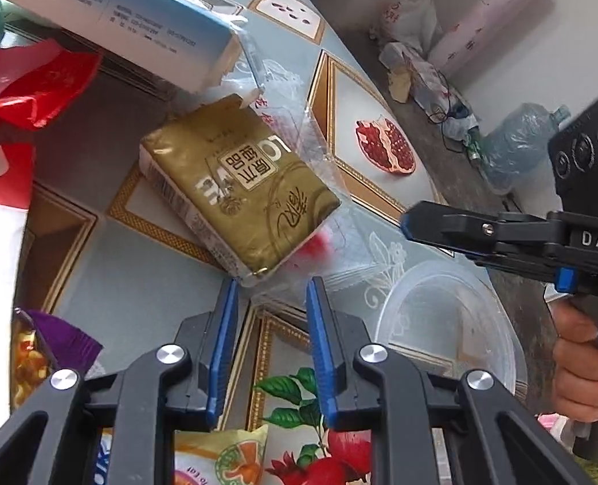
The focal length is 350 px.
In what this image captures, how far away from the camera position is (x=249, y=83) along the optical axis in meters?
0.20

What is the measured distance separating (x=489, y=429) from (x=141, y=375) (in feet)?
0.25

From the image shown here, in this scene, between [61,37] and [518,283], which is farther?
[518,283]

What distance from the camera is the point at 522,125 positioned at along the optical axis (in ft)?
3.77

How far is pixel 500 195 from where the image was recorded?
54.12 inches

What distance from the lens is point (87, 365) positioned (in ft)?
0.35

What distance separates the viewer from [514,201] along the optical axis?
1450 mm

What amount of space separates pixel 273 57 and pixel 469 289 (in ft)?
0.71

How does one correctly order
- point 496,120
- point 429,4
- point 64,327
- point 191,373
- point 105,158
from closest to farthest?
1. point 191,373
2. point 64,327
3. point 105,158
4. point 429,4
5. point 496,120

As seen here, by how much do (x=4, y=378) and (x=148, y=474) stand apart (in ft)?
0.23

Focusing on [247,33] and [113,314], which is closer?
[113,314]

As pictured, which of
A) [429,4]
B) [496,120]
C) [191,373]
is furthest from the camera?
[496,120]

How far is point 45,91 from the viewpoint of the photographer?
0.355 feet

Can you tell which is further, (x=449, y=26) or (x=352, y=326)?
(x=449, y=26)

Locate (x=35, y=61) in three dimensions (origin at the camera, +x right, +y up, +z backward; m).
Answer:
(-0.115, 0.076, -0.106)

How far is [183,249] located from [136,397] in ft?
0.29

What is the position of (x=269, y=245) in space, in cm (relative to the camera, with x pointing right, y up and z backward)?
(-1.1, -0.1, -13.0)

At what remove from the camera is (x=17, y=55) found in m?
0.10

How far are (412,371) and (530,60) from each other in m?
1.70

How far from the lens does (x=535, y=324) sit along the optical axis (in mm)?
1184

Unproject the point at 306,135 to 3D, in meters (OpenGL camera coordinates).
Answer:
(0.005, 0.064, -0.205)

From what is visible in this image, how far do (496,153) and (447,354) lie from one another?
137.3 centimetres

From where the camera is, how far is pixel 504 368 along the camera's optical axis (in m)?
0.22
